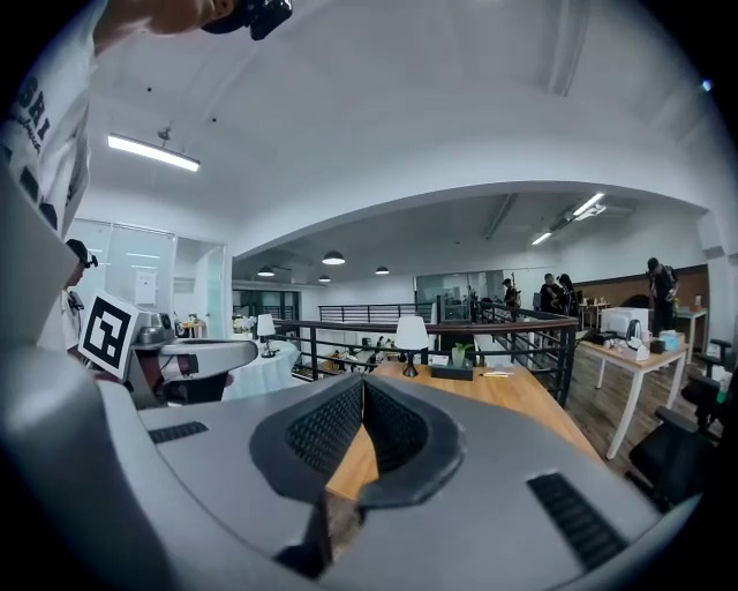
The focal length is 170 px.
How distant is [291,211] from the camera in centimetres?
222.8

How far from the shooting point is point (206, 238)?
8.094 ft

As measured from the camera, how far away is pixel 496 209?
371.9cm

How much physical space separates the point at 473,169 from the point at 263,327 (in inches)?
92.50

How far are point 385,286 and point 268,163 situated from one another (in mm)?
5735

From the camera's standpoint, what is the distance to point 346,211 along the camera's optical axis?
178.8 cm

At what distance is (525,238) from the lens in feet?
15.599

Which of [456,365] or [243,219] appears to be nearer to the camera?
[456,365]

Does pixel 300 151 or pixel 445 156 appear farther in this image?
pixel 300 151

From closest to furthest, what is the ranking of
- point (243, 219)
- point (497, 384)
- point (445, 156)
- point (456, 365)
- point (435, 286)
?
point (497, 384) → point (456, 365) → point (445, 156) → point (243, 219) → point (435, 286)

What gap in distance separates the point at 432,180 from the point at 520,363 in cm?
280.7

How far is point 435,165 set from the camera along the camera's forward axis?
138.1cm

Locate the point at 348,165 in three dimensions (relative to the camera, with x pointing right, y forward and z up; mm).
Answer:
(-201, 1829, 1503)

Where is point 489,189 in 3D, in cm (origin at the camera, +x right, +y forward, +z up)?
(110.4, 123.2, 89.9)

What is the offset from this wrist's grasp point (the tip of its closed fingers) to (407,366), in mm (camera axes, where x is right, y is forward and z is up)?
(277, 944, -433)

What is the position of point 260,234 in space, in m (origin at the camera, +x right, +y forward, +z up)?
(-1.748, 2.564, 0.927)

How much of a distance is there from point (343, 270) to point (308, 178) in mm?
5312

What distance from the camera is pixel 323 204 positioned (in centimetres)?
195.4

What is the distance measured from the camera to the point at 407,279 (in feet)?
22.216

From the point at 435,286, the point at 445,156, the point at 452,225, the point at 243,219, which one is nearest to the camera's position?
the point at 445,156

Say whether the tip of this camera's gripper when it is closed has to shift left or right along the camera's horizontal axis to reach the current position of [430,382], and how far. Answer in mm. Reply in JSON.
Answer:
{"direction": "right", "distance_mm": 383}

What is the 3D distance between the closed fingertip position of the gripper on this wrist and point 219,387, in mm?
193

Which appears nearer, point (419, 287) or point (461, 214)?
point (461, 214)

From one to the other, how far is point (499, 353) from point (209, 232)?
4.487 m

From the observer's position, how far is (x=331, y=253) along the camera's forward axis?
12.757 ft

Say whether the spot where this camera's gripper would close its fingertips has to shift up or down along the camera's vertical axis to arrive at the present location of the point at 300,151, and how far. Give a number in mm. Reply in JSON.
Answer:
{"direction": "up", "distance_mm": 2256}

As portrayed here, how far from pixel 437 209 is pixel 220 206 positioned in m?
4.909
